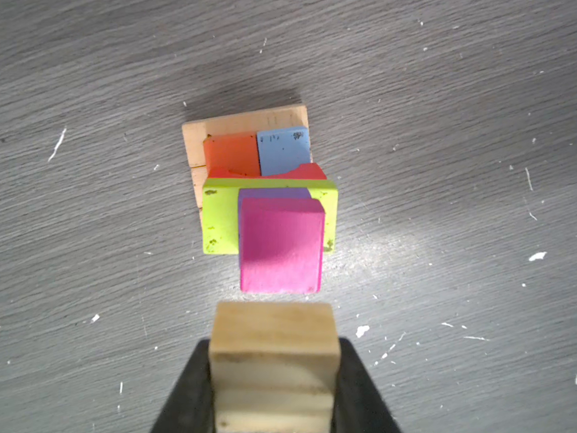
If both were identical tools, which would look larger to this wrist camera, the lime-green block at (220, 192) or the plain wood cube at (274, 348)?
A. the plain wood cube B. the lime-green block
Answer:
A.
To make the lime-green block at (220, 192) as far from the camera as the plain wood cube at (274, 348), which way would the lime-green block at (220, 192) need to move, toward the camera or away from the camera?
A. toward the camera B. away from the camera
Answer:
A.
